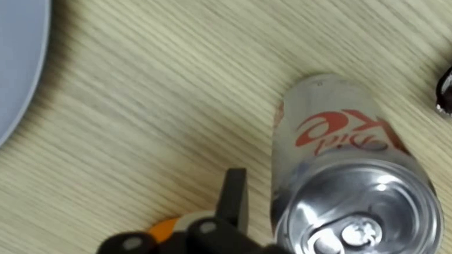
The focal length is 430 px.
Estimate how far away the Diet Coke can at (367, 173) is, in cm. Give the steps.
Physical size ≈ 5.2 cm
Endpoints: (271, 181), (424, 169)
Apparent size = √((424 - 271)² + (181 - 169)²) = 153 px
Depth = focal length × physical size / apparent size = 430 × 5.2 / 153 = 14.6 cm
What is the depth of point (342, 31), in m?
0.217
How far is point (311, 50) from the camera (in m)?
0.220
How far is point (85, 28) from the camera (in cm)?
21.6
